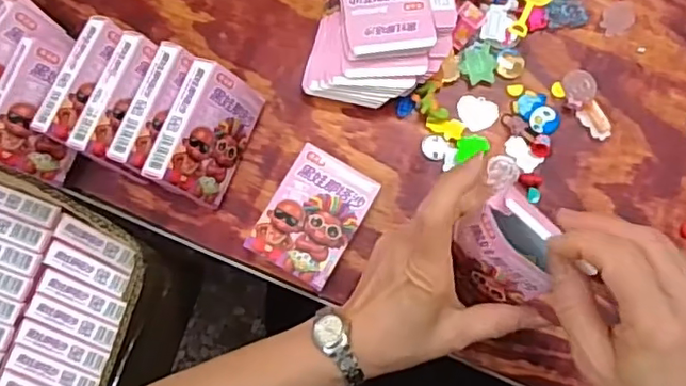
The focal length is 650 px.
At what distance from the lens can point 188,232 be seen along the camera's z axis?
49.6cm

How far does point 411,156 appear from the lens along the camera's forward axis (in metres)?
0.512

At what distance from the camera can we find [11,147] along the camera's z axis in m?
0.458

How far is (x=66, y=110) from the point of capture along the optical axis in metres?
0.454

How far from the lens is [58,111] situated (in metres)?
0.453

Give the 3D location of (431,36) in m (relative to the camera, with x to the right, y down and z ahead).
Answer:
(0.066, -0.116, 0.483)

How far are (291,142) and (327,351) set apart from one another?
0.184 m

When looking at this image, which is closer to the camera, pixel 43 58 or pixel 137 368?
pixel 43 58

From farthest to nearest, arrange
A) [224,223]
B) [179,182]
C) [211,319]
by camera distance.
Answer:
[211,319], [224,223], [179,182]

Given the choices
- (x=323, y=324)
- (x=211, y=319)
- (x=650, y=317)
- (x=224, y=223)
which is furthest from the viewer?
(x=211, y=319)

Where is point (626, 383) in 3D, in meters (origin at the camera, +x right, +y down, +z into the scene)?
(0.142, 0.095, 0.323)

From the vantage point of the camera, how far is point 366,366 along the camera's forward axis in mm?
396

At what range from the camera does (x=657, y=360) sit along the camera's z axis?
1.012ft

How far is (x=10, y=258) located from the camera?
541 mm

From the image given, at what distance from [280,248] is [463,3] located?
9.65 inches

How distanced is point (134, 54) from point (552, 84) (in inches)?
12.71

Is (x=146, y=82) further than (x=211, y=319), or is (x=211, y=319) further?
(x=211, y=319)

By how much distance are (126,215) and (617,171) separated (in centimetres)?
38.7

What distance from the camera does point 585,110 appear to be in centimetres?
51.4

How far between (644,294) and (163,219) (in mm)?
338

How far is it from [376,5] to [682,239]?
0.296 meters

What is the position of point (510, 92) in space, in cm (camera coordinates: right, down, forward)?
(13.5, -8.1, 52.1)

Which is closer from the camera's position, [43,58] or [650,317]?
[650,317]
